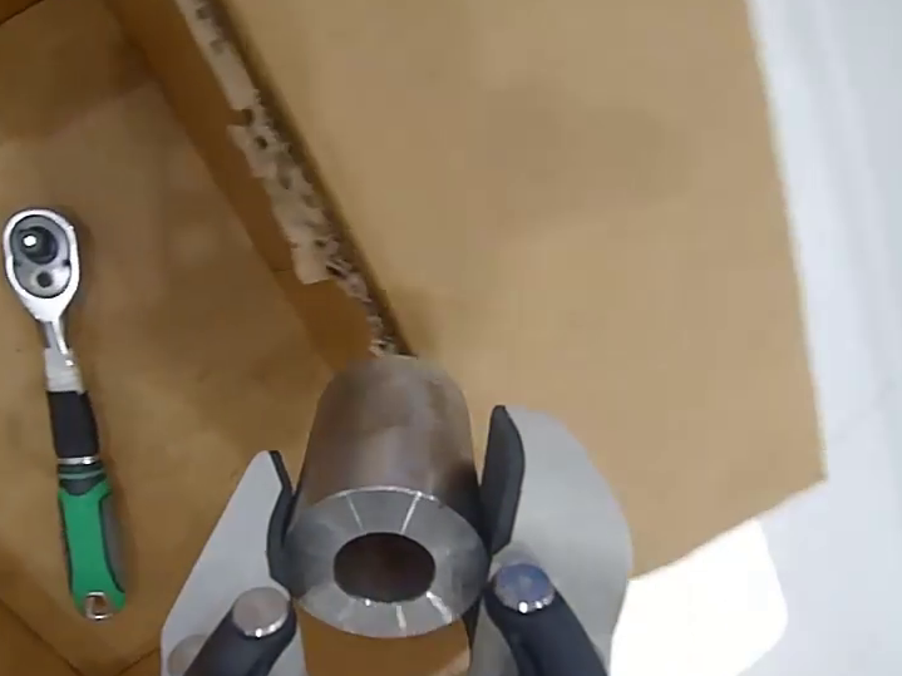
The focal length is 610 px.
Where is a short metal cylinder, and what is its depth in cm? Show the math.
Position in the image: (384, 533)
Edge pixels: (362, 363), (397, 636)
Size in pixels = √((397 − 362)² + (636 − 363)²) = 275 px
True size ≈ 5.6 cm
Distance = focal length × true size / size in pixels = 610 × 5.6 / 275 = 12.4 cm
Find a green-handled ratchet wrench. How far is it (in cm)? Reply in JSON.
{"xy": [39, 238], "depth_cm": 25.5}
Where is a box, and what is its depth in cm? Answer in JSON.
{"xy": [351, 64], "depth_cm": 15.4}
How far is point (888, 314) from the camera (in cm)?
139.2
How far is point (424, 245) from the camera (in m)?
0.174
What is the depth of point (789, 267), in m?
0.204
